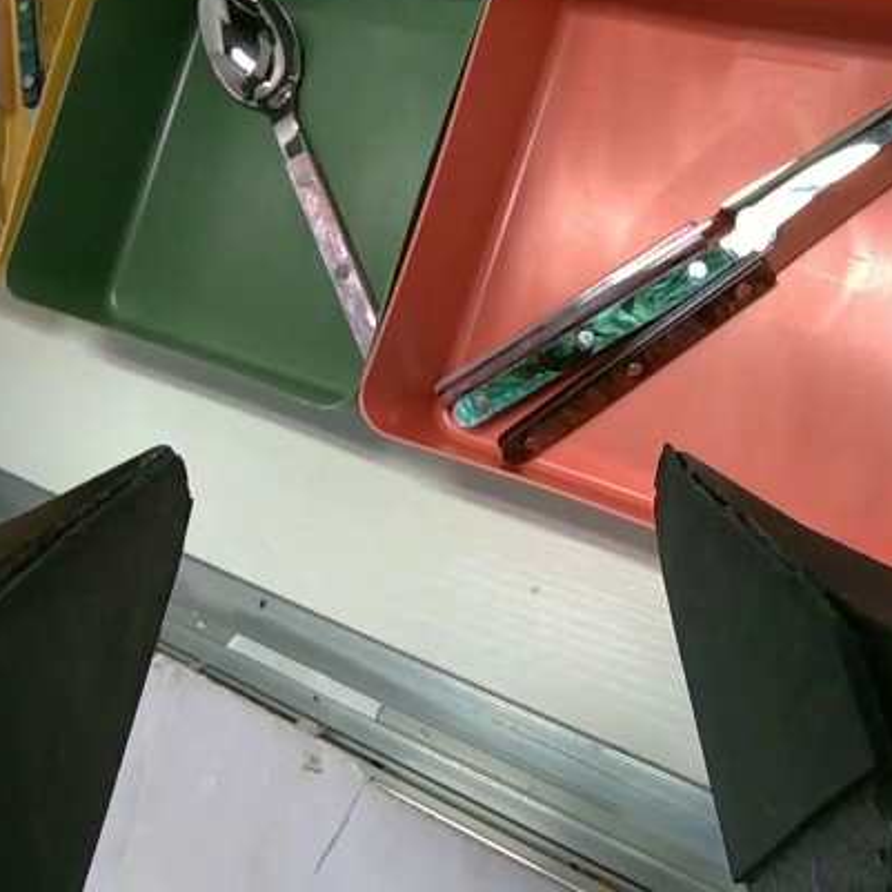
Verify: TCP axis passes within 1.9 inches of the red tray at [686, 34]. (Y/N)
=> N
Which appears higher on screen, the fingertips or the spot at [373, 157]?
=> The spot at [373, 157] is higher in the image.
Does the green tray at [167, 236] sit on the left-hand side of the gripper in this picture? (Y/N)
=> Y
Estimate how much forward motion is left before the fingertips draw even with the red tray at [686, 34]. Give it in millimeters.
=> Estimated 226 millimeters.
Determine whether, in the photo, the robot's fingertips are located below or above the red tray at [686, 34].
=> The robot's fingertips appear below the red tray at [686, 34] in the photo.
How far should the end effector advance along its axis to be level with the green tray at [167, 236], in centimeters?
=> Still 22.6 centimeters.
